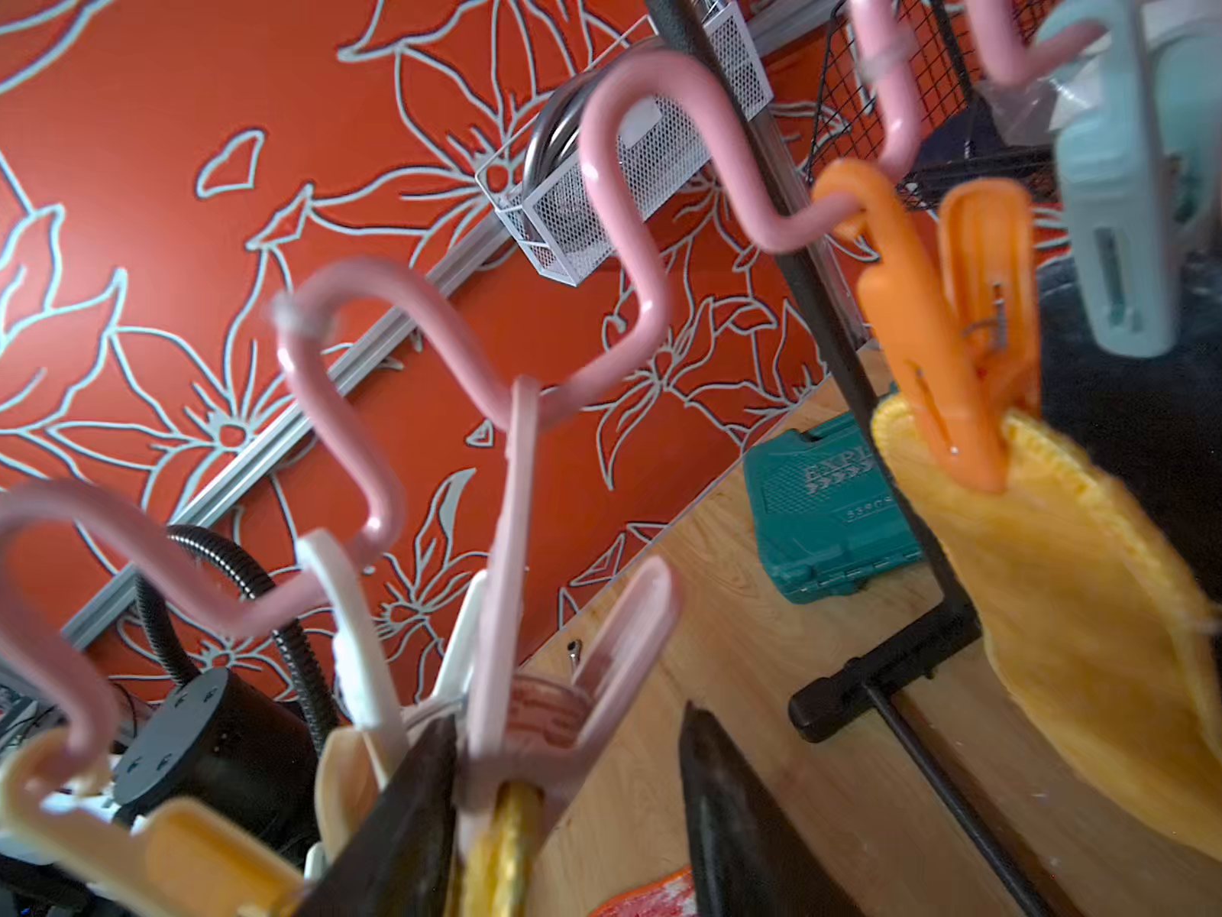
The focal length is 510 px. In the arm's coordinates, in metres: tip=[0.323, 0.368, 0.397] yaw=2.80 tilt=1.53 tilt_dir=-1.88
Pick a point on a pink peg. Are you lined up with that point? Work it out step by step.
Pink peg: pixel (625, 635)
Where the gripper would land if lowered vertically: (601, 766)
Offset right in the picture ≈ 0.013 m
Offset up in the picture ≈ 0.016 m
Picture right, in the arm's axes = (cos(yaw), sin(yaw)) = (cos(2.80), sin(2.80)) = (-0.942, 0.335)
Picture up, in the arm's axes = (-sin(yaw), cos(yaw)) = (-0.335, -0.942)
Move = offset right × picture right + offset up × picture up = 0.013 × (-0.942, 0.335) + 0.016 × (-0.335, -0.942) = (-0.018, -0.011) m
New position = tip + move = (0.323, 0.368) + (-0.018, -0.011) = (0.305, 0.357) m
Distance to move = √((-0.018)² + (-0.011)²) = 0.021 m
Lined up (within 0.02 m)? 0.021 ≥ 0.02, so no
